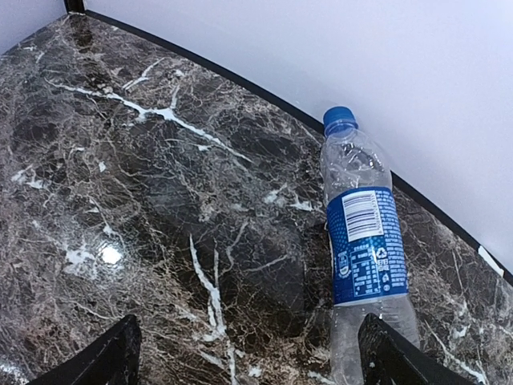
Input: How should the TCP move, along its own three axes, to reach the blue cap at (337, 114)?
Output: right 88 mm, up 47 mm, forward 206 mm
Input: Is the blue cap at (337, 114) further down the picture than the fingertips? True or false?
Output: false
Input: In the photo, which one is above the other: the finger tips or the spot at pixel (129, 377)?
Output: the finger tips
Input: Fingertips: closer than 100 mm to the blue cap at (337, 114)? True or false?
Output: false
